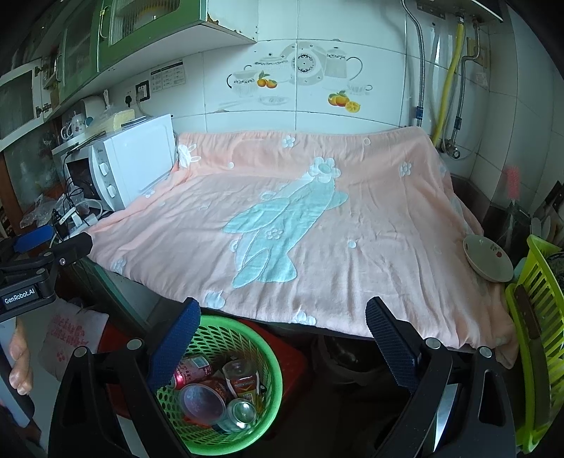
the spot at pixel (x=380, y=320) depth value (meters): 0.093
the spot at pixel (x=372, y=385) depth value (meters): 0.535
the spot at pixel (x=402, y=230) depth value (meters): 0.480
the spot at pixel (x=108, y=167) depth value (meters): 0.430
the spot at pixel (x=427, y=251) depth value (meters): 0.421
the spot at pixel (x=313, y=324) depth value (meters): 0.295
